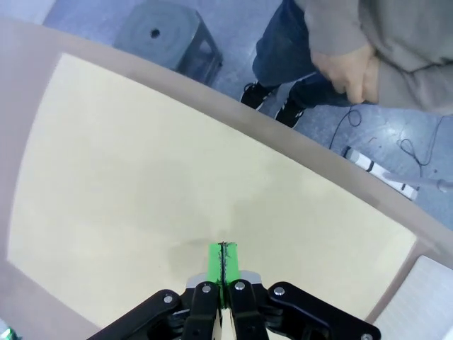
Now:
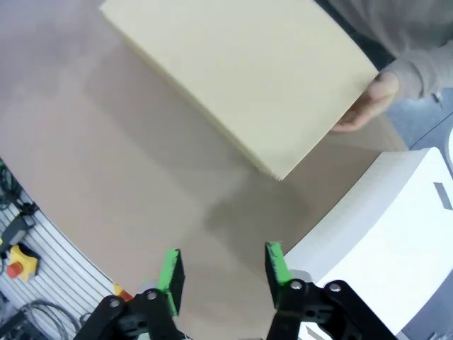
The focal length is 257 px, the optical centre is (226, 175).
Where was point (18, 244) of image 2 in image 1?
out of view
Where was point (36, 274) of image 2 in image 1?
out of view
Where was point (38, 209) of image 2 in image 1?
out of view
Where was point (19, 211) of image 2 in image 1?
out of view
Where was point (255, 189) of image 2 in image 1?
out of view
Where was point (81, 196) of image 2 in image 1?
out of view
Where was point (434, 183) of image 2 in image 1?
out of view
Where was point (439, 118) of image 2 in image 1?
out of view
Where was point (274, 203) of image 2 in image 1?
out of view
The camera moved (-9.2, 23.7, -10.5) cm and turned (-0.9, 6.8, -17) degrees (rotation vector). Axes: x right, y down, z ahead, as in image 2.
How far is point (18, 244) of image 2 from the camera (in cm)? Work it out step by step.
Same point in image 1: out of view, so can't triangulate
Depth ≈ 52.1 cm
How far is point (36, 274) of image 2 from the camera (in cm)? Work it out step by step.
Same point in image 1: out of view, so can't triangulate
Depth ≈ 55.1 cm
